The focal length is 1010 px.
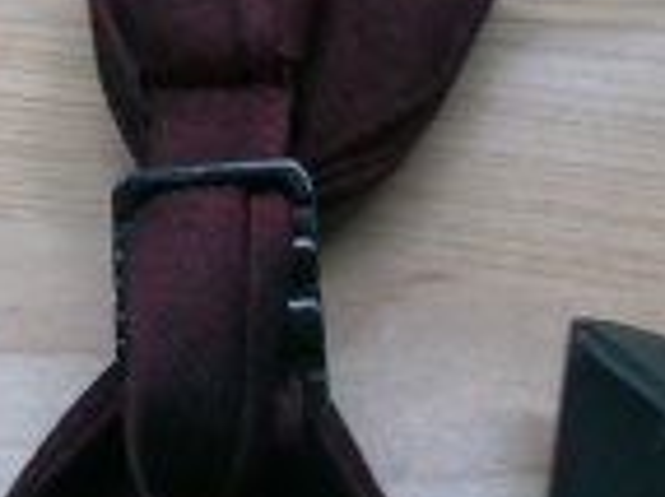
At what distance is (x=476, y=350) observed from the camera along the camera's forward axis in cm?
11.9

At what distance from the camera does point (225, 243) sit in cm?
9.0

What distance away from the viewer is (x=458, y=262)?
0.409ft

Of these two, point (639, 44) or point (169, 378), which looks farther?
point (639, 44)

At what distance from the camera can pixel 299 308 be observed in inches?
3.61

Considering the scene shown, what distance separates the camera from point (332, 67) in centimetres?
12.5

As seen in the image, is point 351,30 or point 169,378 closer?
point 169,378

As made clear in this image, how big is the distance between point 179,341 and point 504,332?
0.047m

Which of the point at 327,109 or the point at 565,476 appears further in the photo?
the point at 327,109

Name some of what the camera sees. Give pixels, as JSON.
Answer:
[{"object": "dark maroon bow tie", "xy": [230, 485]}]

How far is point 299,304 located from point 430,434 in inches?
1.20

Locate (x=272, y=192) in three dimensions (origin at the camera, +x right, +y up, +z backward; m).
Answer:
(-0.006, 0.005, -0.095)

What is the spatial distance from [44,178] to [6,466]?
40 millimetres

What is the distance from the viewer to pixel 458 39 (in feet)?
0.429

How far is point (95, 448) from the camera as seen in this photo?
0.087m

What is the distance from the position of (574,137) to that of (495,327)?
2.9 centimetres

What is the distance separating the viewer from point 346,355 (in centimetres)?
11.9

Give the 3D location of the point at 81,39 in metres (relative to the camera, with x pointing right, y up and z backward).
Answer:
(-0.036, 0.029, -0.142)
